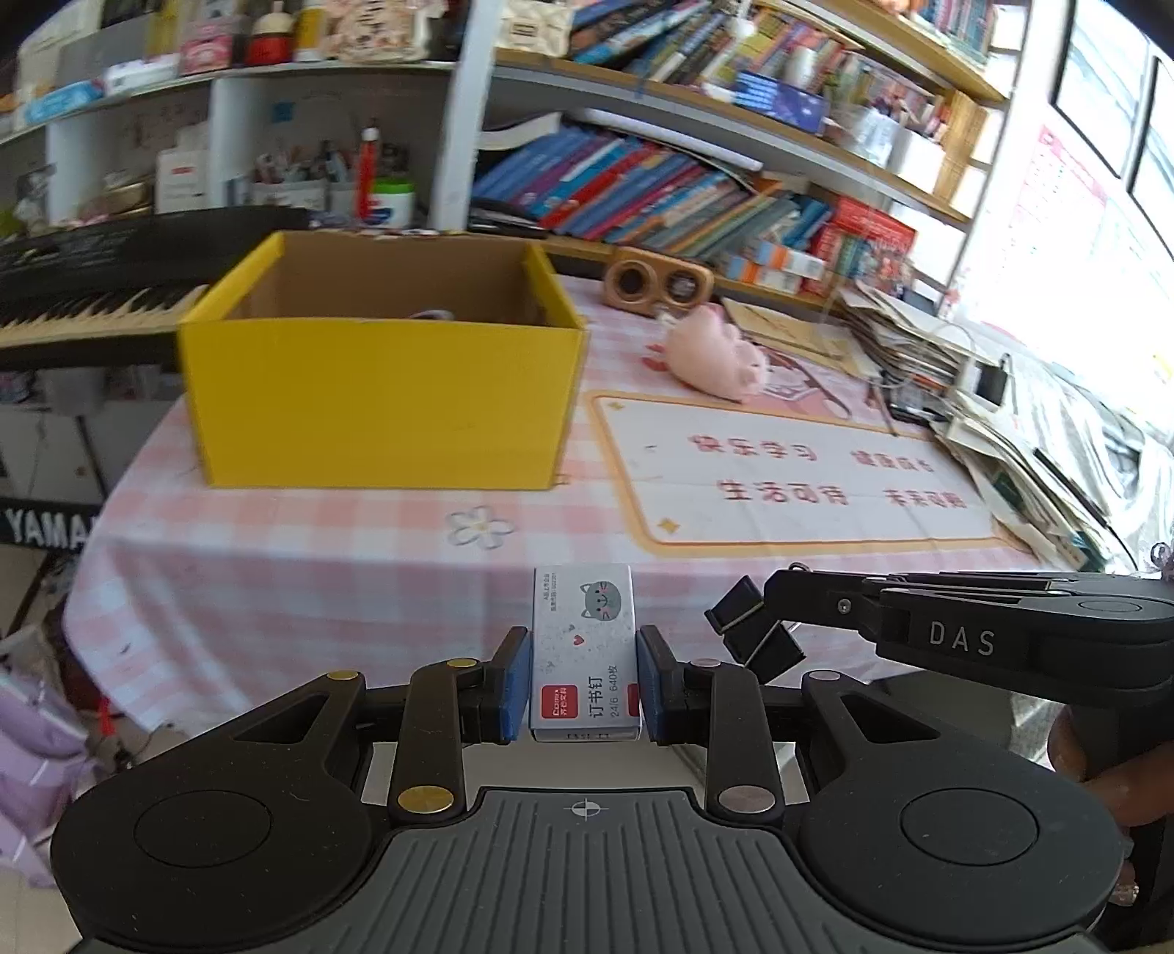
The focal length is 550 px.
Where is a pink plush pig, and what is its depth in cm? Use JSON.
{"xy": [706, 352], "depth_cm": 50.7}
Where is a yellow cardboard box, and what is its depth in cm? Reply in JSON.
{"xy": [315, 382], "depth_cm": 27.6}
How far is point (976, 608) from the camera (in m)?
0.101
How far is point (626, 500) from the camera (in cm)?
38.4
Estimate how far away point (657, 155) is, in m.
0.747
